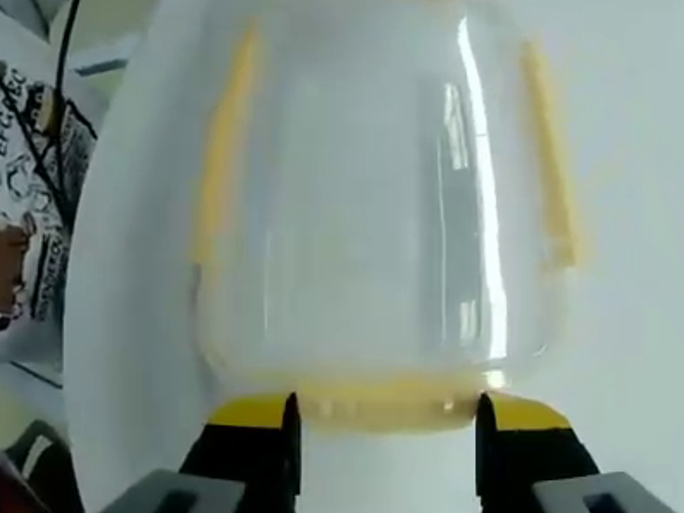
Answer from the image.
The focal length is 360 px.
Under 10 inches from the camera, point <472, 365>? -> yes
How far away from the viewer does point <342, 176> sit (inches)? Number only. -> 8.1
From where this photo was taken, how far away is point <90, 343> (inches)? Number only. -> 7.5
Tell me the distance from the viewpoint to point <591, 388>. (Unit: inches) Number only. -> 7.1
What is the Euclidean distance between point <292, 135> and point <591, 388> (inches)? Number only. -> 9.8
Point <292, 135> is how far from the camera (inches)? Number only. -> 8.3
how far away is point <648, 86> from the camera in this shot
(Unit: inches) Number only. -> 9.2
